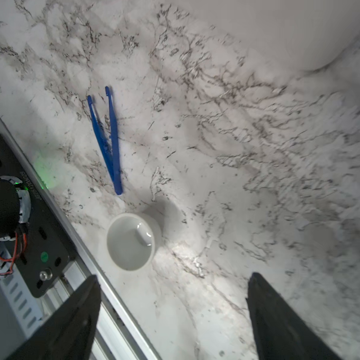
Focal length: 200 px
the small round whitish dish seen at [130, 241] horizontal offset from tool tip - Left 1.4 inches
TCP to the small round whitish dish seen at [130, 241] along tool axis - 3.0 inches
